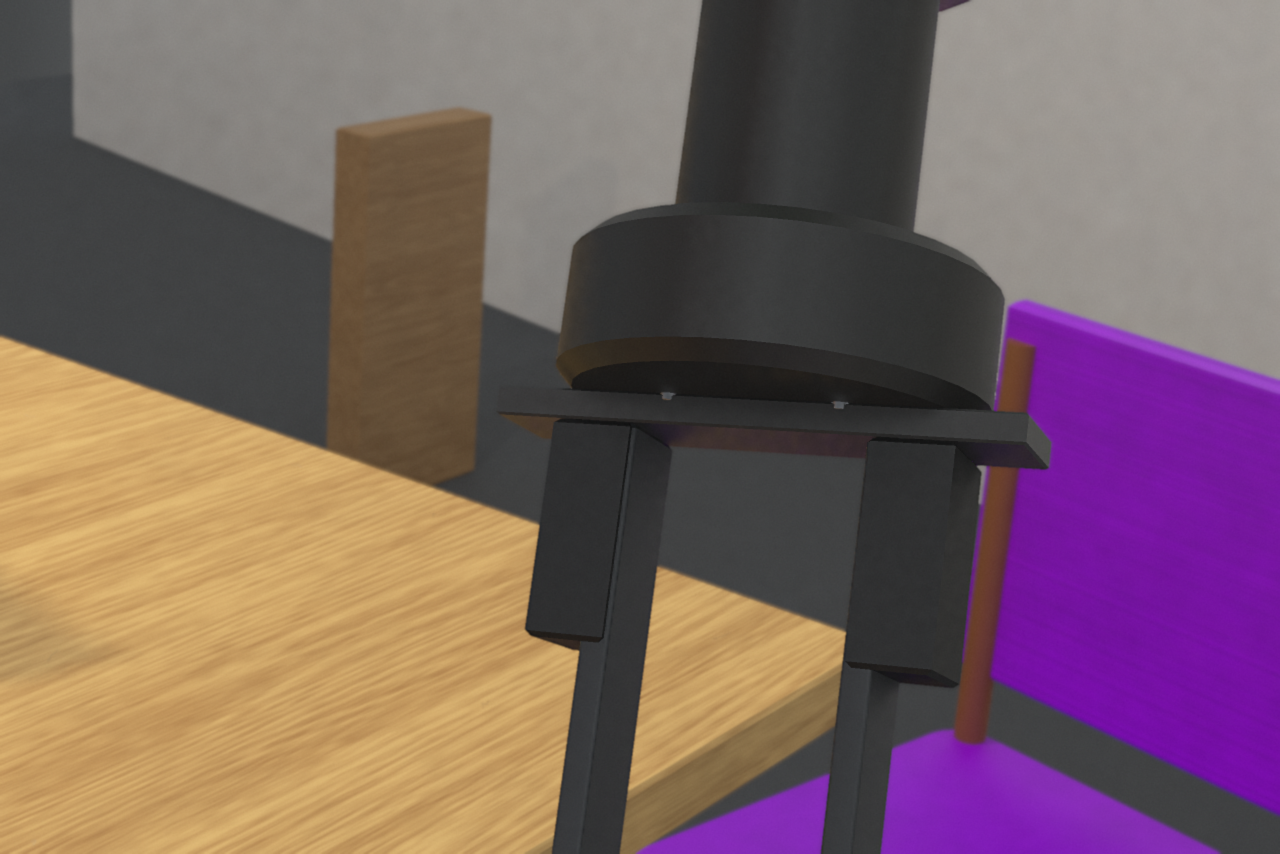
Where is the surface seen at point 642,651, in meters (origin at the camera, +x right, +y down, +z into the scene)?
(0.000, 0.044, 0.427)

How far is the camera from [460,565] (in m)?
0.997

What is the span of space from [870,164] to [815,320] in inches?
1.70

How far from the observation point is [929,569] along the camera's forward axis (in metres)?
0.390

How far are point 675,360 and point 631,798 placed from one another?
1.464 ft

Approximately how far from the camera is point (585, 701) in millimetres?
409

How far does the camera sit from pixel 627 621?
418mm

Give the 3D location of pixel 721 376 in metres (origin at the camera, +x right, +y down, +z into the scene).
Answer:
(0.015, -0.009, 0.395)

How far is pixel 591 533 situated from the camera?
16.33 inches

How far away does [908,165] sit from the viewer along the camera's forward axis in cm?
41.6

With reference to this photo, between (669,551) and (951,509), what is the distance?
3070 millimetres

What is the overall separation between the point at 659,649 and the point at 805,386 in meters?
0.543

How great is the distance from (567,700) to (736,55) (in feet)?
1.630

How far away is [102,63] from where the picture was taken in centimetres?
577.0

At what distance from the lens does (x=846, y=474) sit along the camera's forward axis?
3.855m

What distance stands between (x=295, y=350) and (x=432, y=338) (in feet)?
2.694

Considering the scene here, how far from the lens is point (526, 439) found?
3.905 metres

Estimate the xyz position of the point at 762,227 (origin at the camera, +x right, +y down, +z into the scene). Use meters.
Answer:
(0.022, -0.035, 0.384)
